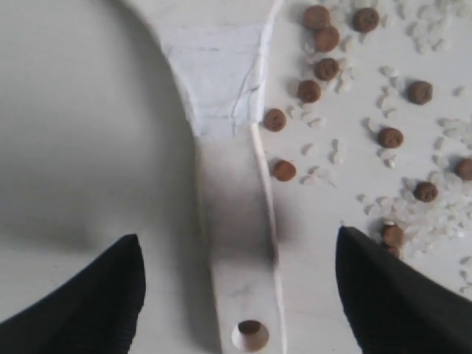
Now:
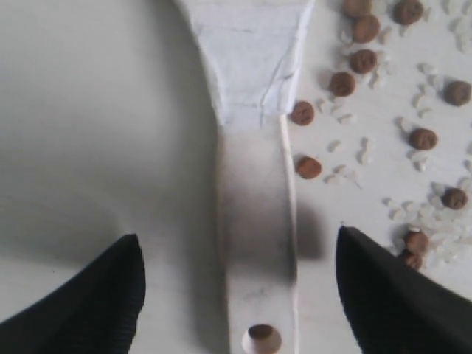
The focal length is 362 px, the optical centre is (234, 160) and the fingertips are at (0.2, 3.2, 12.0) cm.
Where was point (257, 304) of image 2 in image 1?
[244, 300]
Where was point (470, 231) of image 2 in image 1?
[443, 222]
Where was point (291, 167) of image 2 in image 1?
[266, 171]
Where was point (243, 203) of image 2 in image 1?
[223, 206]
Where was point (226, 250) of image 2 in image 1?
[210, 251]
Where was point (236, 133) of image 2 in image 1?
[211, 142]
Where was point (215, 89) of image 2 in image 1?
[188, 104]
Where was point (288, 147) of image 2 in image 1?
[262, 152]
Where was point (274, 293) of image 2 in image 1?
[259, 289]
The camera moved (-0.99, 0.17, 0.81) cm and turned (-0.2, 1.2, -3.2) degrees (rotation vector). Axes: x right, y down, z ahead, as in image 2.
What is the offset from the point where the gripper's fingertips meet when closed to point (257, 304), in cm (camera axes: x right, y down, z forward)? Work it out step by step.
Same point in image 1: (244, 300)
Lens distortion: small
Without the rotation = (244, 300) rotated by (0.2, -1.2, 3.2) degrees = (229, 299)
Shift in x = 229 - 257 = -28 px
Pixels from centre = 229 - 234 = -5 px
Depth = (focal length × move right - pixels from centre × move ahead) / shift = (362 × (-0.99) - (-5) × 0.81) / (-28) = (-358.38 - (-4.05)) / (-28) = -354.33 / (-28) = 12.7 cm
Right of the camera = (x - centre x) × depth / focal length = (257 - 234) × 12.7 / 362 = 0.8 cm
Down from the camera = (y - centre y) × depth / focal length = (304 - 160) × 12.7 / 362 = 5.1 cm
Offset = (right, down, depth) - fingertips = (0.8, 5.1, 12.7) - (0.2, 3.2, 12.0) = (0.6, 1.9, 0.7) cm
Is that point where the fingertips would close? no
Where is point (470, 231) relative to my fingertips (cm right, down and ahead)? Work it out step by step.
Same point in image 1: (443, 222)
Lens distortion: small
Without the rotation = (443, 222) rotated by (0.2, -1.2, 3.2) degrees = (429, 231)
Shift in x = 429 - 470 = -41 px
Pixels from centre = 429 - 234 = 195 px
Depth = (focal length × move right - pixels from centre × move ahead) / shift = (362 × (-0.99) - 195 × 0.81) / (-41) = (-358.38 - 157.95) / (-41) = -516.33 / (-41) = 12.6 cm
Right of the camera = (x - centre x) × depth / focal length = (470 - 234) × 12.6 / 362 = 8.2 cm
Down from the camera = (y - centre y) × depth / focal length = (231 - 160) × 12.6 / 362 = 2.5 cm
Offset = (right, down, depth) - fingertips = (8.2, 2.5, 12.6) - (0.2, 3.2, 12.0) = (8.0, -0.7, 0.6) cm
Is that point where the fingertips would close? no
